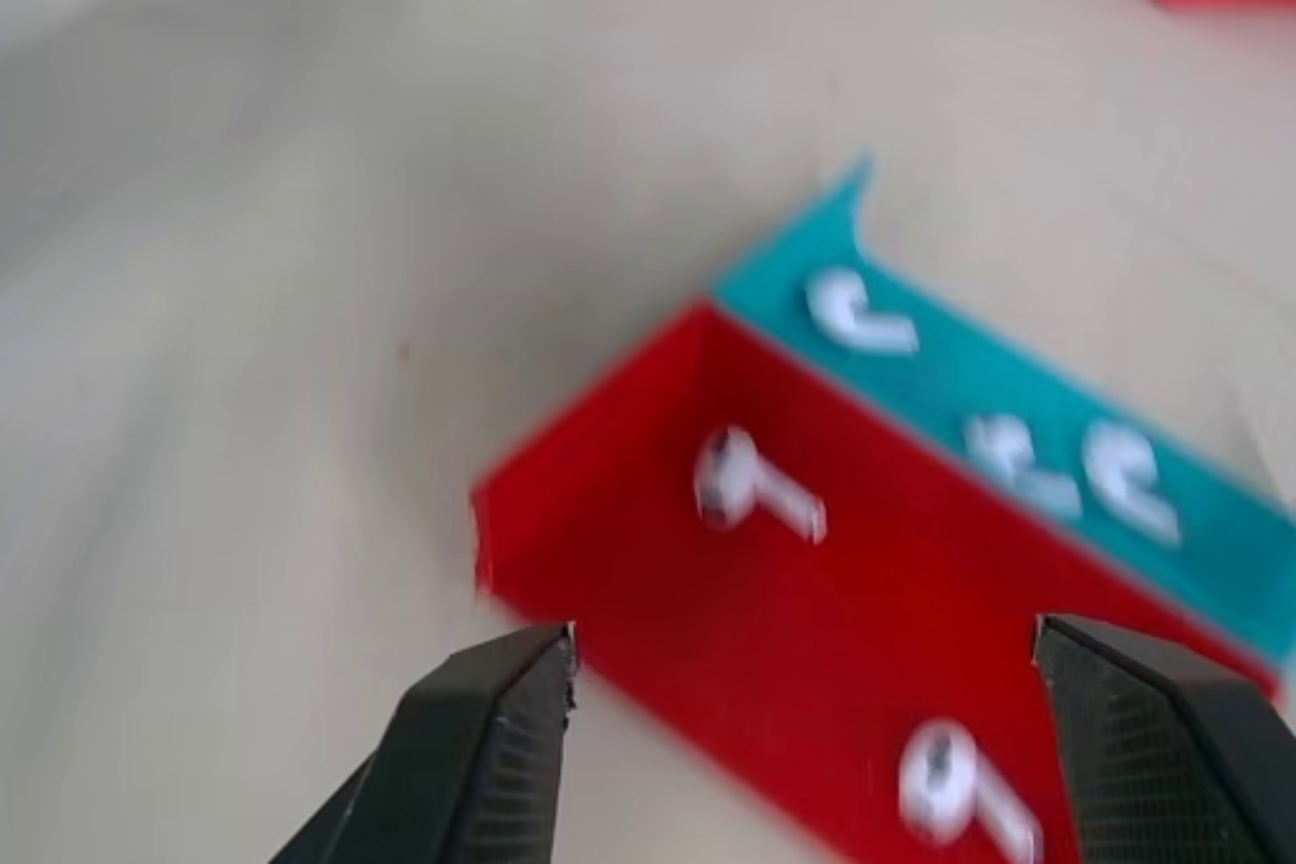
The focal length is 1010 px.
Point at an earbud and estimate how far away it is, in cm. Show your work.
Position in the image: (736, 478)
Edges: (730, 527), (780, 473)
Span in pixels = sqrt((780 - 730)^2 + (527 - 473)^2) = 74 px
Physical span ≈ 1.9 cm
Depth = focal length * physical span / span in pixels = 1010 * 1.9 / 74 = 25.9 cm
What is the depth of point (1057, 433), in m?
0.28
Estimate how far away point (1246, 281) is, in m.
0.34
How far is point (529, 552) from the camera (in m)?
0.23
